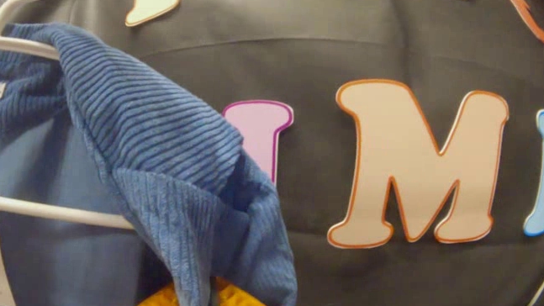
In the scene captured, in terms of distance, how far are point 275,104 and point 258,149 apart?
0.299 ft

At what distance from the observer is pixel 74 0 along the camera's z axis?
568 millimetres

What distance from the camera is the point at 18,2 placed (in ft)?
0.251

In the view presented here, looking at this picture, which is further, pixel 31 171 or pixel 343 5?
pixel 343 5

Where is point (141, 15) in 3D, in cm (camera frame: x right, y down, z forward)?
(-29.1, -40.0, 52.8)

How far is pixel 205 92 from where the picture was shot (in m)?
0.480

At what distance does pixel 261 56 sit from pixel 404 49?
10.45 inches

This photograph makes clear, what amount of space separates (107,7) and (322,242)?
0.865 meters

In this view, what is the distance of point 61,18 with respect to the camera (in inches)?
20.74

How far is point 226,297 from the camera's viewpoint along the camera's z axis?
111 millimetres

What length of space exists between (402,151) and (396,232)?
0.496ft

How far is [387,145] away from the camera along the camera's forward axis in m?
0.395

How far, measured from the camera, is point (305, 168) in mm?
445

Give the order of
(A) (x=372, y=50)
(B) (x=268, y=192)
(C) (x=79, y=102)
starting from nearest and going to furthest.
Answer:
(C) (x=79, y=102)
(B) (x=268, y=192)
(A) (x=372, y=50)

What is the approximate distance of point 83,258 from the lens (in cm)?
10.4

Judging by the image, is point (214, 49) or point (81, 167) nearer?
point (81, 167)

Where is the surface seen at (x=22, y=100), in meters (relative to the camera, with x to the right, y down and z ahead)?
(-0.122, -0.035, 0.089)

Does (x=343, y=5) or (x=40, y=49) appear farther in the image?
(x=343, y=5)

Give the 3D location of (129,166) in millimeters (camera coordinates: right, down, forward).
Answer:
(-59, 6, 100)

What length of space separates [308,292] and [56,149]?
0.483m

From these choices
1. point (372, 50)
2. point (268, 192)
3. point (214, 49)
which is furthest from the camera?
point (214, 49)

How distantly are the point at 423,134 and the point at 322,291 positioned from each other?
0.349 meters

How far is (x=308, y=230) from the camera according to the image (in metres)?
0.449
